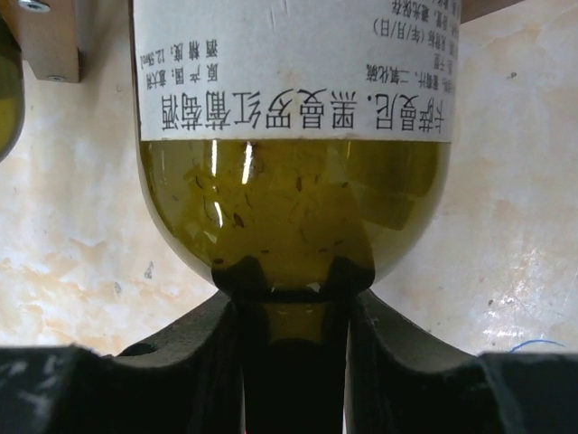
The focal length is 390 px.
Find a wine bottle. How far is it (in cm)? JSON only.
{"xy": [296, 90], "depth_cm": 7.8}
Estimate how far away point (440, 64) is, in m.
0.090
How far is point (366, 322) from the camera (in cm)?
9.2
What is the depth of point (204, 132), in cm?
8.3
